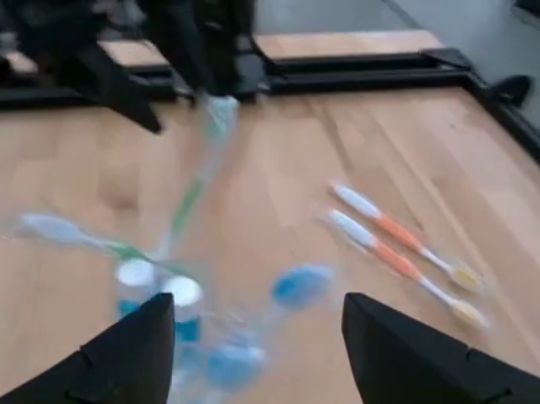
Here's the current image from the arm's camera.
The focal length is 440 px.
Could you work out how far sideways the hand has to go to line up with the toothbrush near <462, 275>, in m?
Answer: Probably 0.212 meters to the right.
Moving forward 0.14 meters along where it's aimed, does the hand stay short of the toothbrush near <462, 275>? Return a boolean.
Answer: True
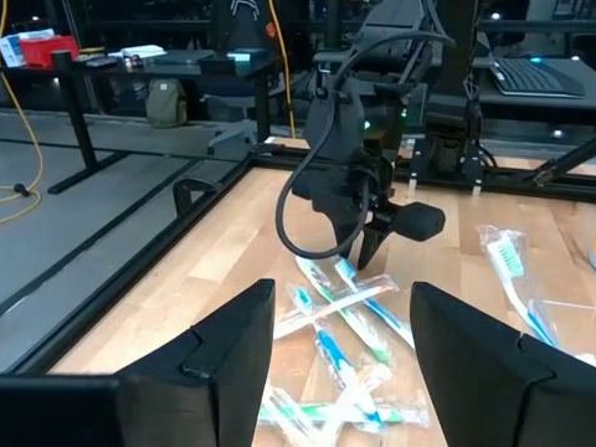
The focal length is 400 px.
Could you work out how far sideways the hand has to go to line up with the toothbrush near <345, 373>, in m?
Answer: Probably 0.028 meters to the right.
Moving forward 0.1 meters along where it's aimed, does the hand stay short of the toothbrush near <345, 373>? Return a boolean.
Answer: True
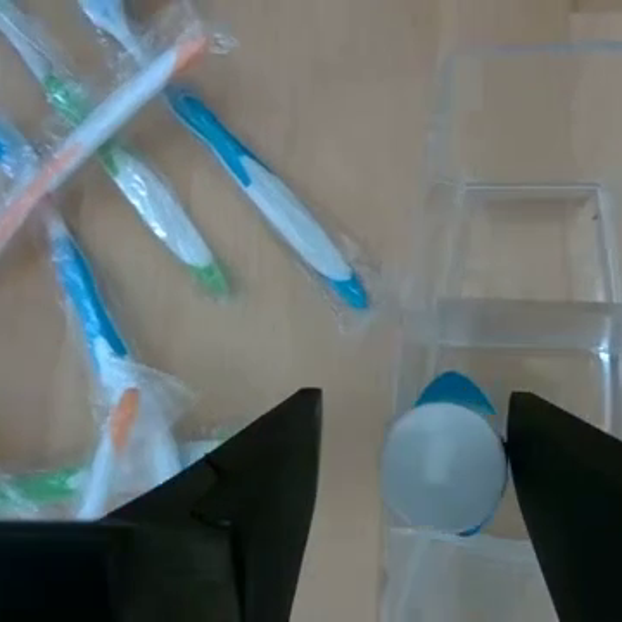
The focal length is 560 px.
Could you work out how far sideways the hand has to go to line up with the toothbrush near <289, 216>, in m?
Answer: Probably 0.037 meters to the left.
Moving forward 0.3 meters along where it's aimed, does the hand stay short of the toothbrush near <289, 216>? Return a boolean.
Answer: False
